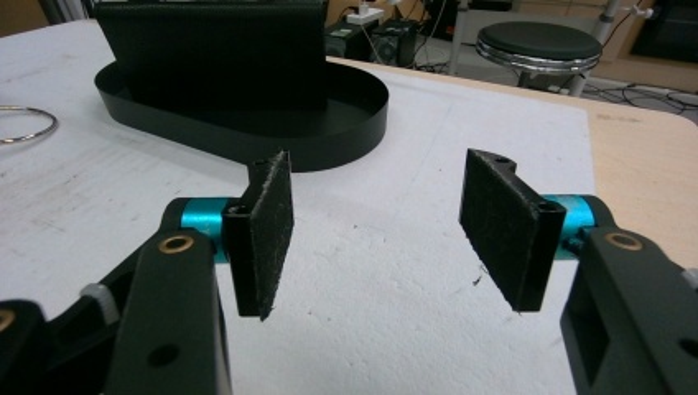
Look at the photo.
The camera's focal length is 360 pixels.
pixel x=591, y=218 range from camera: 8.0 cm
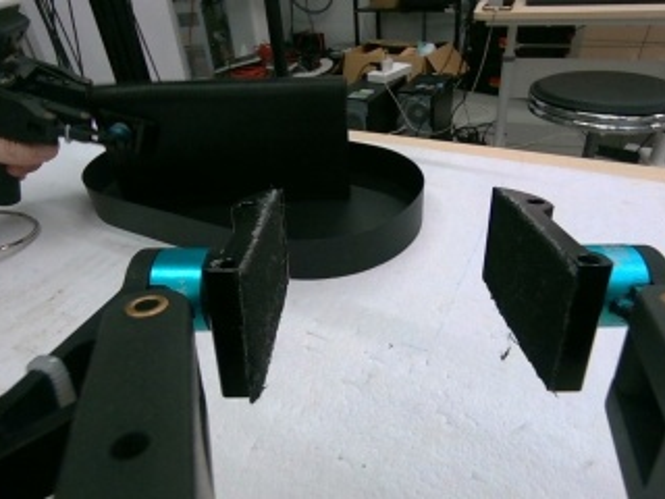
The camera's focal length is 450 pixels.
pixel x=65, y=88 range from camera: 32.7 cm
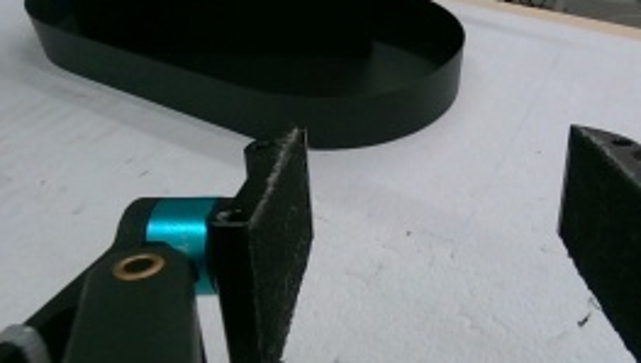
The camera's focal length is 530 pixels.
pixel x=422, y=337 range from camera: 17.7 cm
